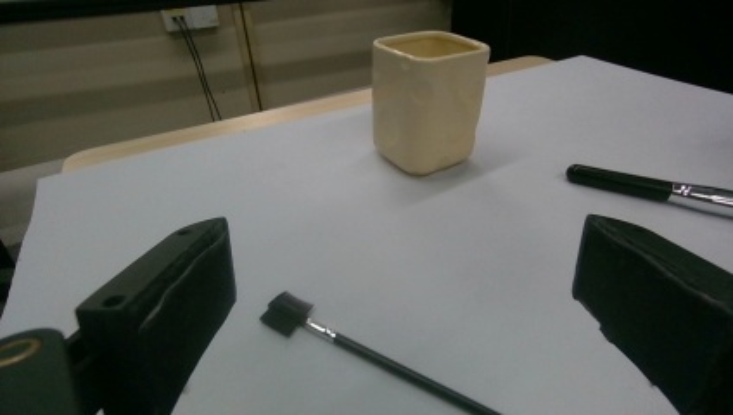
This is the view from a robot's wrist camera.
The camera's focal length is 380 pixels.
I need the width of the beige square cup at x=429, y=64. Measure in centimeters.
My estimate is 9.5 centimeters.
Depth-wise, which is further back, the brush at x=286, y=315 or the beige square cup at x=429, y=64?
The beige square cup is more distant.
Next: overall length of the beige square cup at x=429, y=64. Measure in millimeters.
135 millimeters or so.
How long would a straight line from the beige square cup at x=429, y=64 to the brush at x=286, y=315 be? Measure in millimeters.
Somewhere around 206 millimeters.
